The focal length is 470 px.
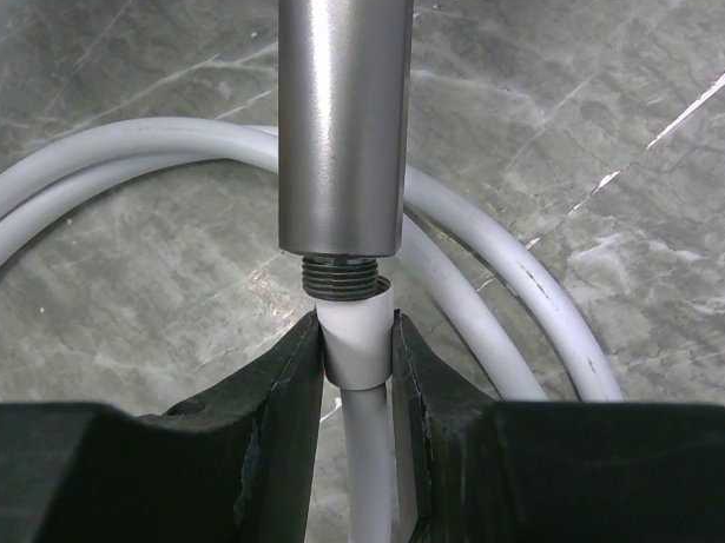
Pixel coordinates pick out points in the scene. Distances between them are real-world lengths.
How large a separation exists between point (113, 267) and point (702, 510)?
236mm

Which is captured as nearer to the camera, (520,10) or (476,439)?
(476,439)

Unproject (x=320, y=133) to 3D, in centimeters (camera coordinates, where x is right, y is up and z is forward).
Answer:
(-1.0, 3.2, 10.7)

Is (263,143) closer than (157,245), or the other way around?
(263,143)

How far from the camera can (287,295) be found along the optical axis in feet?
0.66

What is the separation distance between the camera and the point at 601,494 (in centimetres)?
3.0

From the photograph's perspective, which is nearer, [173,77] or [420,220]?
[420,220]

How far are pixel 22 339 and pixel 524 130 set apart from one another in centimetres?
25.0

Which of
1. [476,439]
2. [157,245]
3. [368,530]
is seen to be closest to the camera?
[476,439]

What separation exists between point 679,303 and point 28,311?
0.29 m

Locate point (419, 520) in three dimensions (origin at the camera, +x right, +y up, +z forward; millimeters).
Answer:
(8, -36, 66)

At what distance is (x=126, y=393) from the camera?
212mm

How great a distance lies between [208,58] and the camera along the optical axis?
0.22 meters

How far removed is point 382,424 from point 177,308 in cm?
11.9

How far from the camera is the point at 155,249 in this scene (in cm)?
21.6

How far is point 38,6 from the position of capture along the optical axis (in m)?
0.24

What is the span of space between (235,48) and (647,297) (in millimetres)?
209

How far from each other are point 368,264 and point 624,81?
0.14m

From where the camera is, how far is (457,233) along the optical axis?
184 mm

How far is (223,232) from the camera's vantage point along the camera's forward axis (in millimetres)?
210

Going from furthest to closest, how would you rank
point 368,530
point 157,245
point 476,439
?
point 157,245, point 368,530, point 476,439

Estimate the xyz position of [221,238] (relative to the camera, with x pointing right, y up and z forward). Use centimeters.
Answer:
(-6.4, 1.5, 21.0)

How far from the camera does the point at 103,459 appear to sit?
3.6 cm
